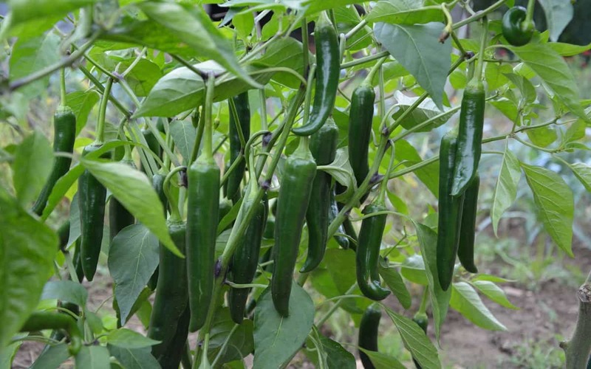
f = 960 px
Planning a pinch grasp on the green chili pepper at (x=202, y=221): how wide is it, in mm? Approx. 19 mm
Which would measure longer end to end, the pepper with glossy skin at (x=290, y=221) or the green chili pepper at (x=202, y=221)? The green chili pepper
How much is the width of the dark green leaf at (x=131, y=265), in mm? Approx. 36 mm
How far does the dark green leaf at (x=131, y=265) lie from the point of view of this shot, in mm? Approx. 731 mm
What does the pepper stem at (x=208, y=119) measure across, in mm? Approx. 6 mm
